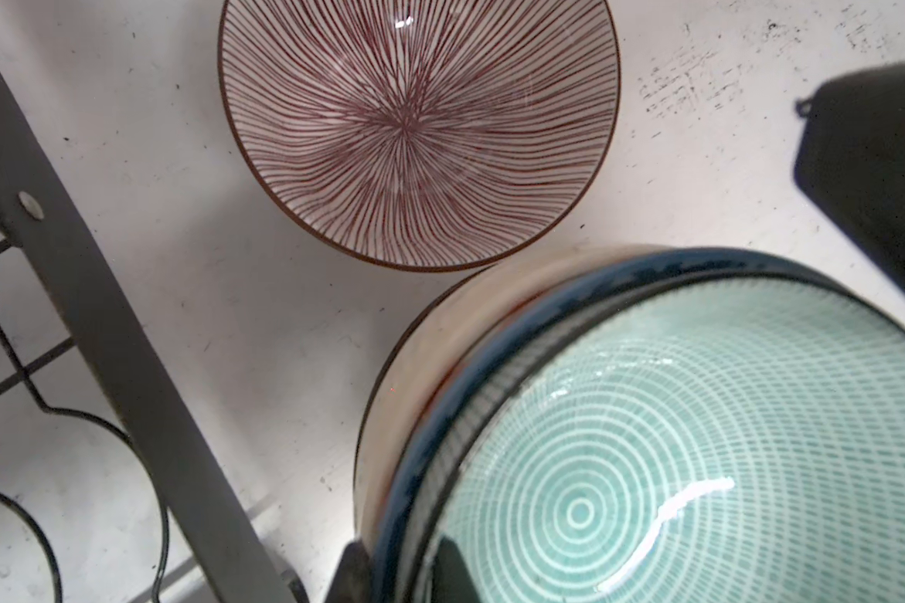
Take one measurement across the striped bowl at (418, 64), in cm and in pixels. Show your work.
Physical size ≈ 11.5 cm
Edges: (218, 67), (620, 67)
Size in pixels = 620 - 218 = 402 px
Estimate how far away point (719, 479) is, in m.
0.122
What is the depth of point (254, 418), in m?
0.186
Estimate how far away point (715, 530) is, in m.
0.123
